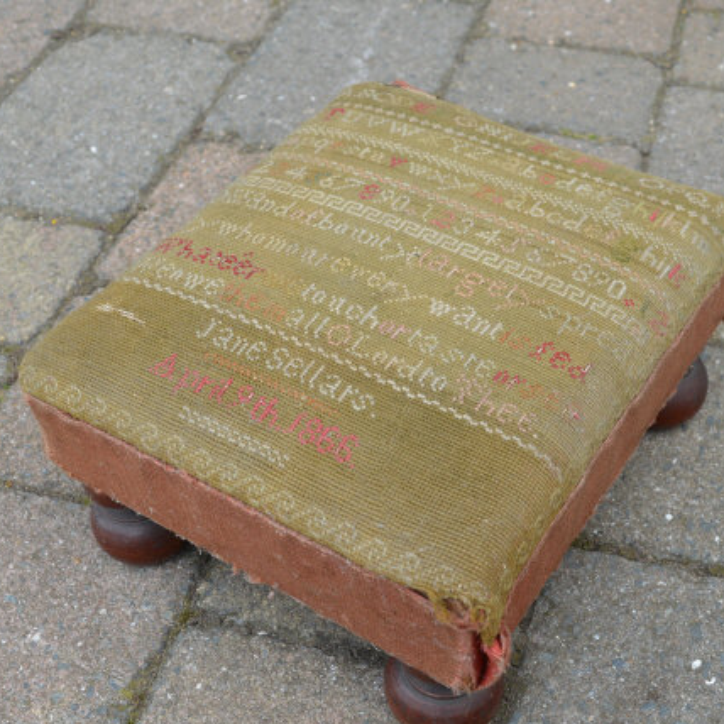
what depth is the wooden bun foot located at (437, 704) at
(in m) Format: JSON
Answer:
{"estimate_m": 0.772}
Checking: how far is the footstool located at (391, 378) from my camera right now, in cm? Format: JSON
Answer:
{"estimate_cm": 74.0}
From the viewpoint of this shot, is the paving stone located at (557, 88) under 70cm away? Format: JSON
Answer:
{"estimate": false}
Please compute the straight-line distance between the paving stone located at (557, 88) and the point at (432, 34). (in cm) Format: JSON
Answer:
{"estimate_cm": 13.7}
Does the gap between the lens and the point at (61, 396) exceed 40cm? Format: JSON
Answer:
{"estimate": true}
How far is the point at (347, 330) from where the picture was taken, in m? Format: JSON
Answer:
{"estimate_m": 0.759}
